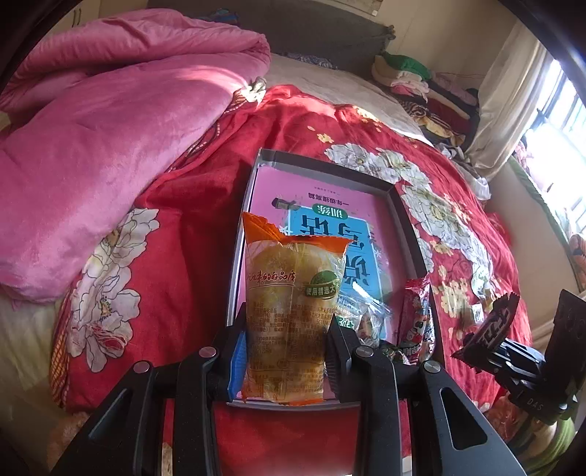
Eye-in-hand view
Question: Which one is less deep in the scene, the spot at x=337, y=367 or the spot at x=292, y=72? Reply in plain English.
Answer: The spot at x=337, y=367 is nearer the lens.

Question: Which one is less deep in the scene, the spot at x=196, y=201 or the spot at x=277, y=367? Reply in plain English.
Answer: The spot at x=277, y=367 is nearer the lens.

Question: Which one is less deep in the scene, the spot at x=344, y=246 or the spot at x=134, y=314? Reply in plain English.
Answer: The spot at x=344, y=246 is nearer the lens.

Question: What's the camera's distance to the spot at x=112, y=308? Give it in mm. Reply in plain English.
Answer: Around 163 millimetres.

Question: Distance between the spot at x=196, y=201 and the spot at x=344, y=246 please
Give it in mm. Reply in plain English.
Answer: Roughly 210 millimetres in a straight line.

